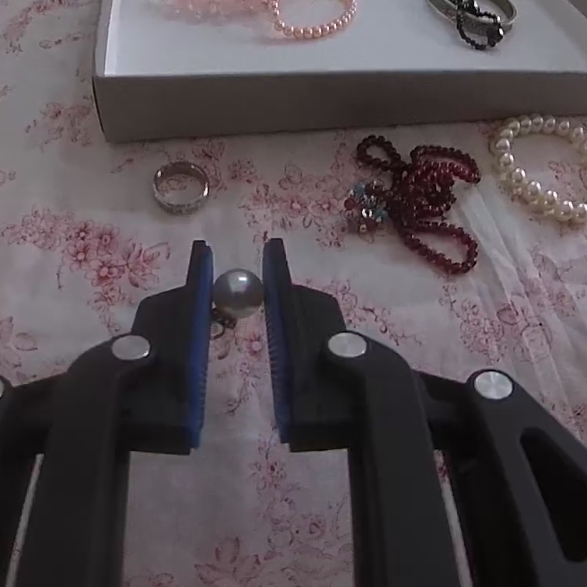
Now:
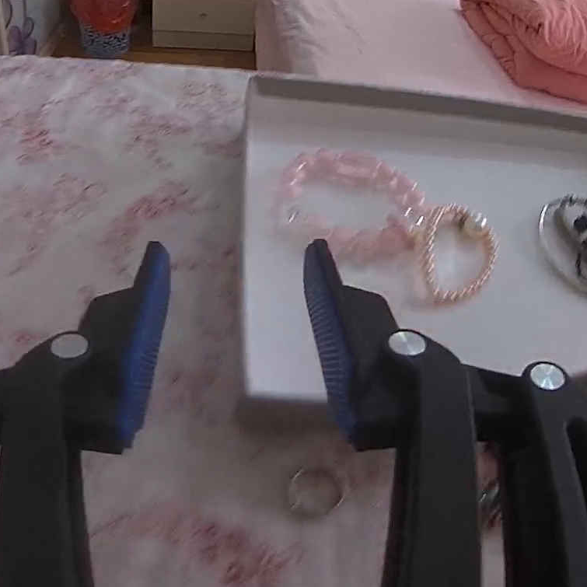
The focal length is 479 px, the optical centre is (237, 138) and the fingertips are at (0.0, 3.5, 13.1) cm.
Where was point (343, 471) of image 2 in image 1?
[210, 171]
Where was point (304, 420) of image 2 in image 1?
[163, 115]
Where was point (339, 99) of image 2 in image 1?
out of view
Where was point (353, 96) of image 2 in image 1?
out of view
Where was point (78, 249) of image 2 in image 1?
out of view
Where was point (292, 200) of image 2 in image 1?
out of view
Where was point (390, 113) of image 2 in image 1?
out of view
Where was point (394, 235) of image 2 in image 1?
out of view
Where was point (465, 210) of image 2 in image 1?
out of view
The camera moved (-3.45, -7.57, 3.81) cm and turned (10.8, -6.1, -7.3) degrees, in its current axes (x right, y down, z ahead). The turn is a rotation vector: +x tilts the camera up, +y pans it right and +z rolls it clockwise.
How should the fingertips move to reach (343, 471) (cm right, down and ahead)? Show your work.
In image 1: (210, 171)
Lens distortion: too large to triangulate
Depth ≈ 14.2 cm
Right of the camera ≈ 3.9 cm
Down from the camera ≈ 12.3 cm
Offset = (right, down, depth) - fingertips = (3.9, 12.3, 14.2) - (0.0, 3.5, 13.1) = (3.9, 8.8, 1.1) cm
Between the fingers? no
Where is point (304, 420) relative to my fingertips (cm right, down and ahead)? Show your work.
In image 1: (163, 115)
Lens distortion: too large to triangulate
Depth ≈ 14.4 cm
Right of the camera ≈ 2.3 cm
Down from the camera ≈ 9.7 cm
Offset = (right, down, depth) - fingertips = (2.3, 9.7, 14.4) - (0.0, 3.5, 13.1) = (2.3, 6.2, 1.3) cm
Between the fingers? no
